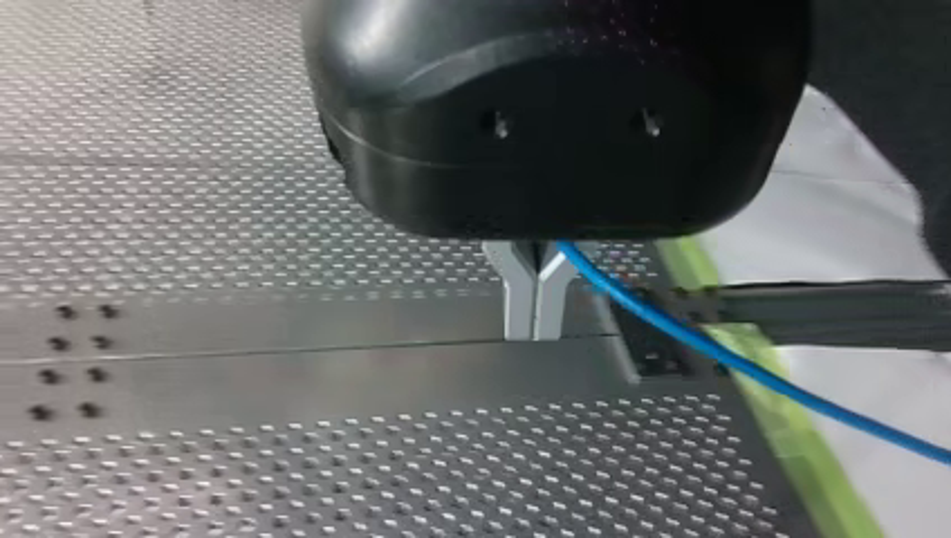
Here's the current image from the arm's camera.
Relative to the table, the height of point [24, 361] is 0 mm.
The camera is 449 mm above the table.
